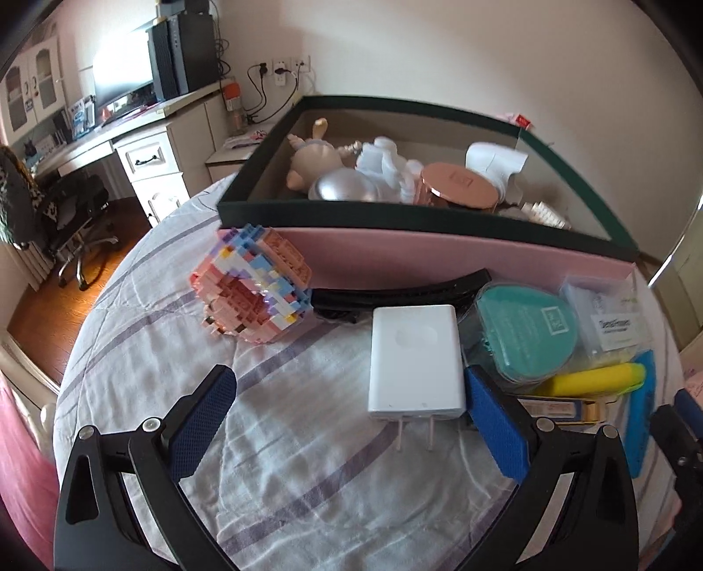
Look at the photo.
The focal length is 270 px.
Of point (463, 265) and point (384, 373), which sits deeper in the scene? Point (463, 265)
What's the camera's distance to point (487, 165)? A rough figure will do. 18 cm
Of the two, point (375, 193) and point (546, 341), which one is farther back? Point (375, 193)
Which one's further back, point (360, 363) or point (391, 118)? Point (391, 118)
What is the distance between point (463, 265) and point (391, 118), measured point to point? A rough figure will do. 23 cm
